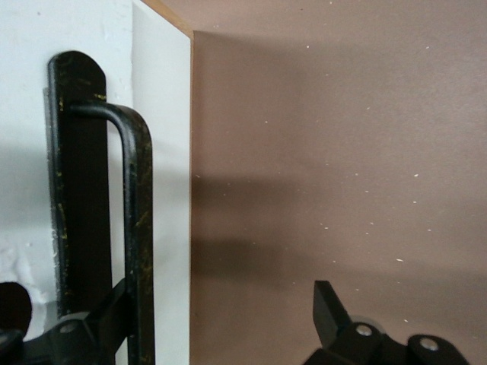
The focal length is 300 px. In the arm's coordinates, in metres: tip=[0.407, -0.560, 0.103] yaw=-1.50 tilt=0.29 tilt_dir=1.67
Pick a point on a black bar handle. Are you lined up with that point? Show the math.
Black bar handle: pixel (137, 228)
Where the gripper would land: (270, 240)
Gap right in the picture ≈ -0.020 m
Gap up in the picture ≈ 0.050 m
Picture right, in the arm's axes = (cos(yaw), sin(yaw)) = (cos(-1.50), sin(-1.50)) = (0.071, -0.997)
Picture up, in the arm's axes = (-sin(yaw), cos(yaw)) = (0.997, 0.071)
Move = gap right · picture right + gap up · picture up = -0.020 · (0.071, -0.997) + 0.050 · (0.997, 0.071) = (0.048, 0.023) m
Target = tip + move = (0.407, -0.560) + (0.048, 0.023) = (0.455, -0.537) m
Length of the move = √(0.048² + 0.023²) = 0.053 m
Lined up (within 0.02 m)? 0.053 ≥ 0.02, so no
